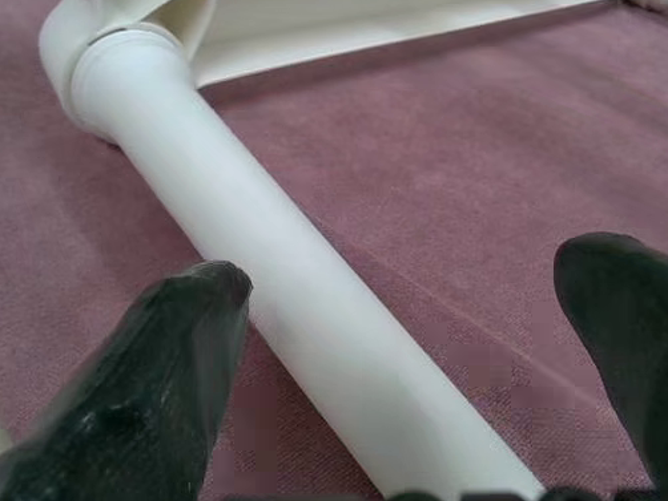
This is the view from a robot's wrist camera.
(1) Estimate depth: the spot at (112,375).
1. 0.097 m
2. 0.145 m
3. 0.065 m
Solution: 3
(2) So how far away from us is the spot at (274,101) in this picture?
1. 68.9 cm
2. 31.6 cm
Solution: 2
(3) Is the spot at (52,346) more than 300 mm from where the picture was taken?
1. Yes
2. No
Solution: 2
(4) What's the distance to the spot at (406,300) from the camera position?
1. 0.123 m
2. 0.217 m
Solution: 2
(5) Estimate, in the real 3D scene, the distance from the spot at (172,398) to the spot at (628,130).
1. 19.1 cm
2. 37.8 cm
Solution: 2
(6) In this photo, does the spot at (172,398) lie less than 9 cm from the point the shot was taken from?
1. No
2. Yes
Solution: 2
